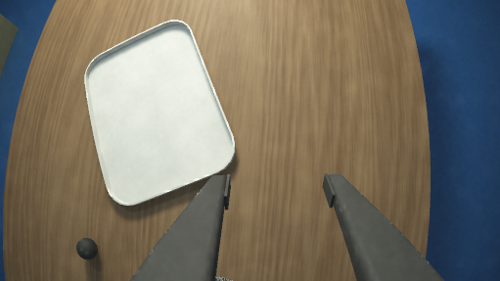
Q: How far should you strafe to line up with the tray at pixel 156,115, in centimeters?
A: I'd say 17.7 cm left.
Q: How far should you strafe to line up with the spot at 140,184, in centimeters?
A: I'd say 19.7 cm left.
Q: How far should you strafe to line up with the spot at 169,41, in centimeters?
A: I'd say 16.9 cm left.
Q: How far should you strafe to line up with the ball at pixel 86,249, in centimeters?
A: I'd say 28.7 cm left.
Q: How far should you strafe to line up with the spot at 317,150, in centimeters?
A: I'd say 9.1 cm right.
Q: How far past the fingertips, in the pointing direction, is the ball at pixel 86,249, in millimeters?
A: 136 mm.
